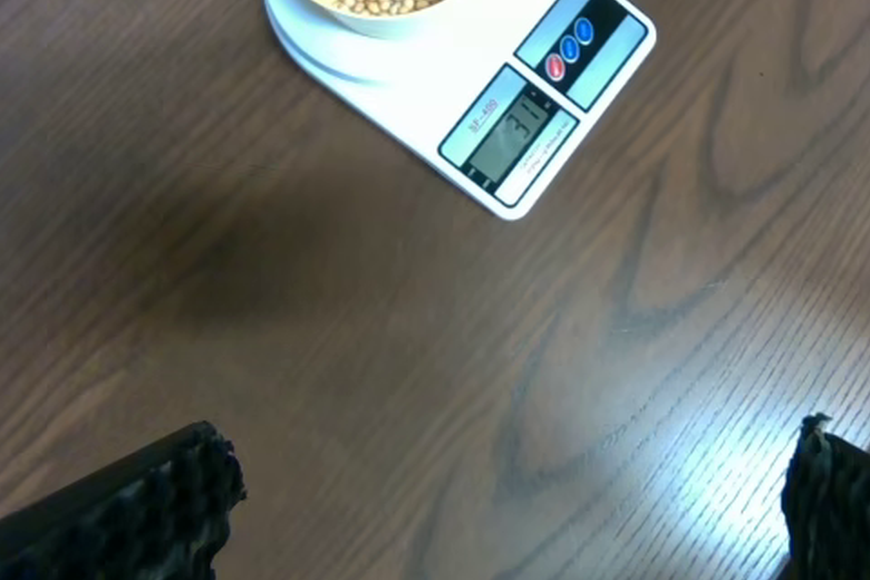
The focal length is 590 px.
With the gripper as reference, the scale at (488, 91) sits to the left.
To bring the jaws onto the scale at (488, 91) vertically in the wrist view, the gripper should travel 0.9 centimetres up.
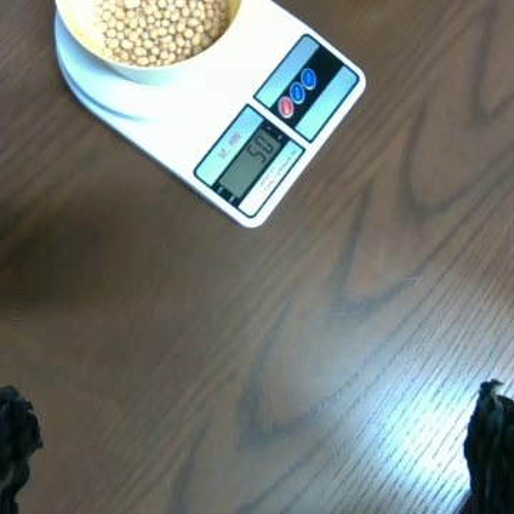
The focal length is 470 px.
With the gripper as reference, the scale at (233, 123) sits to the left.
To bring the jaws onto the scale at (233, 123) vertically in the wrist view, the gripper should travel 1.0 centimetres up.
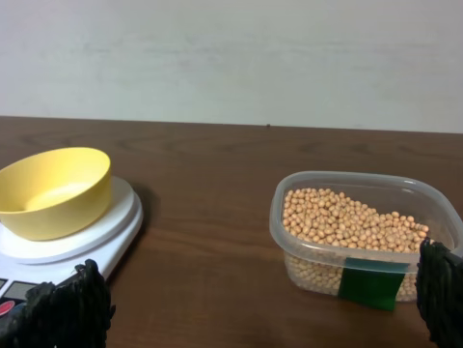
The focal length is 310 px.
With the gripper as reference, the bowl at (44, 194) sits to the left.
